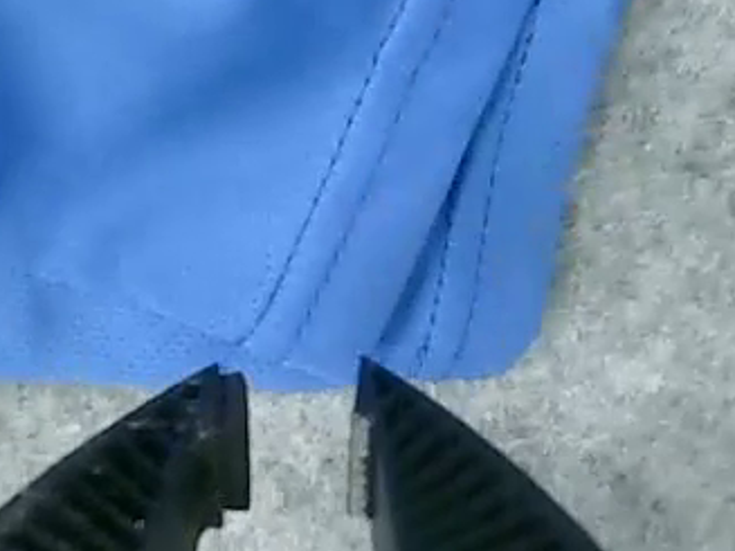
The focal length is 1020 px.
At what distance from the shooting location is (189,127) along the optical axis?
0.151 meters

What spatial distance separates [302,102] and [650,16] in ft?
0.180

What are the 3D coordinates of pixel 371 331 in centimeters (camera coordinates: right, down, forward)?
(0.1, 0.9, 16.2)

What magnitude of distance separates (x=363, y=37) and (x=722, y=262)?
0.072 meters

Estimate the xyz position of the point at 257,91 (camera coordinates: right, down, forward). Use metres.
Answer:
(-0.016, -0.027, 0.150)

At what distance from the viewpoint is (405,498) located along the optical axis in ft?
0.360

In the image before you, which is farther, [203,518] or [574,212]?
[574,212]

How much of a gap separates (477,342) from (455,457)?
5.1 cm

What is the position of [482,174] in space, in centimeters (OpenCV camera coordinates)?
(1.8, -1.6, 15.9)

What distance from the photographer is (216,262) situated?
15.7 centimetres

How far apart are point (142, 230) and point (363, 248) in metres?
0.034

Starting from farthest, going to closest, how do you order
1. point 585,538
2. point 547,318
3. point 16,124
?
1. point 547,318
2. point 16,124
3. point 585,538

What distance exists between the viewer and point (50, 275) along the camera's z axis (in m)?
0.158

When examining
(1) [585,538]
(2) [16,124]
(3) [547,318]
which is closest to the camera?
(1) [585,538]

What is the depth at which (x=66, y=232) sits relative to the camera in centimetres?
15.5

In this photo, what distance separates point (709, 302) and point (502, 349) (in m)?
0.037

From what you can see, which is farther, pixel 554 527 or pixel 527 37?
pixel 527 37

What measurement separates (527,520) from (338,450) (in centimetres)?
8.1

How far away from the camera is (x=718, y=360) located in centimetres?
17.9

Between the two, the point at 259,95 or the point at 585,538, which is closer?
the point at 585,538

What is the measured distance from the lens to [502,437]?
0.602ft

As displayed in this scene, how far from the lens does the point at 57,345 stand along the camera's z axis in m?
0.163

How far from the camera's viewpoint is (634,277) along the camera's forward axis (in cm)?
17.3
